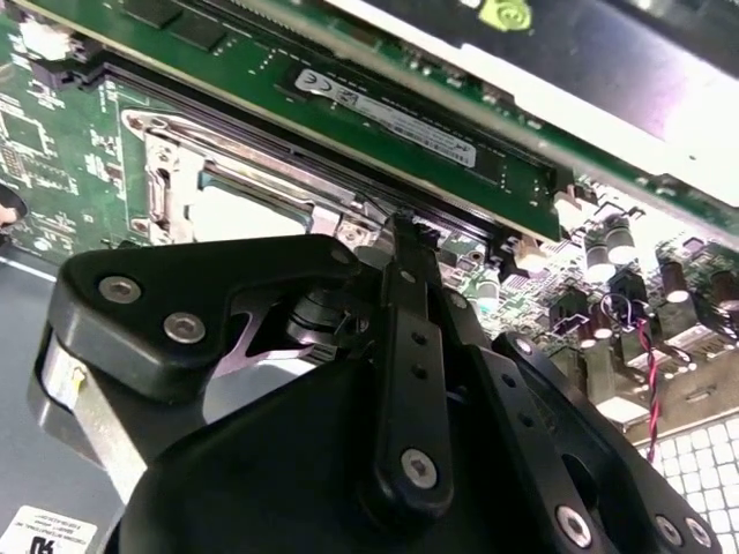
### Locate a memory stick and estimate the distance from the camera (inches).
(393, 121), 4.4 in

